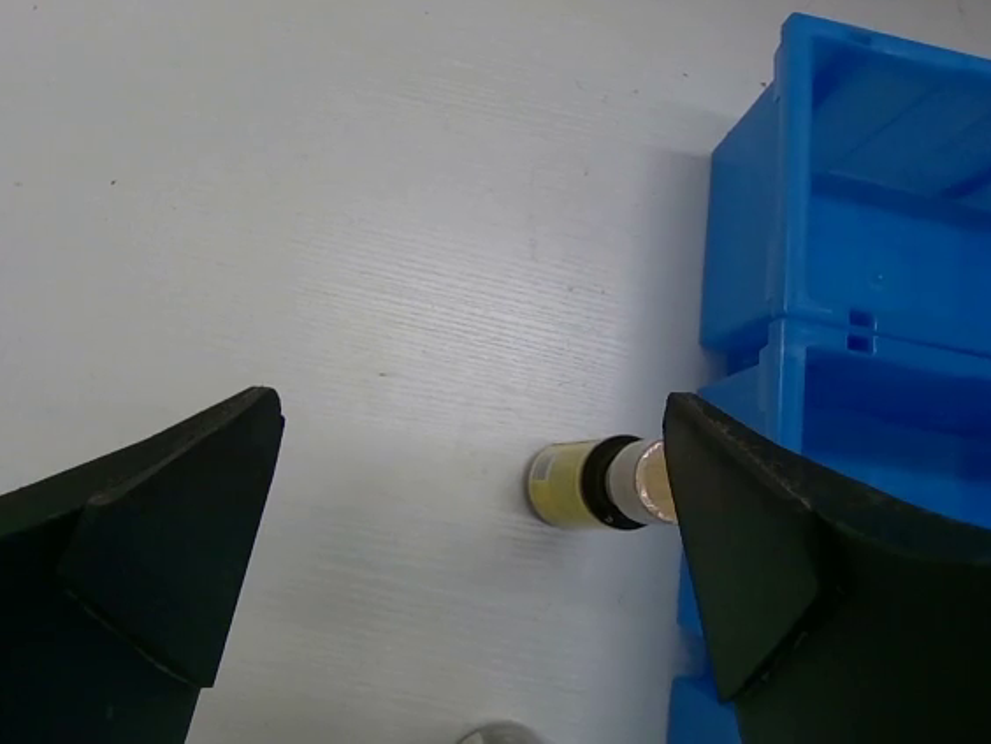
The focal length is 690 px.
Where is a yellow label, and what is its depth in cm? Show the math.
Pixel: (554, 470)
Edges: (560, 443), (566, 526)
Apparent span = √((566 - 560)² + (526 - 443)²) = 83 px
Real span ≈ 3.7 cm
Depth = focal length × real span / apparent span = 690 × 3.7 / 83 = 30.8 cm
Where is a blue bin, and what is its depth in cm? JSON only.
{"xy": [889, 194], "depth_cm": 43.7}
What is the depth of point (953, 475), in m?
0.40
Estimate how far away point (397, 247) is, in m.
0.39
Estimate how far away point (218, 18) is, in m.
0.40
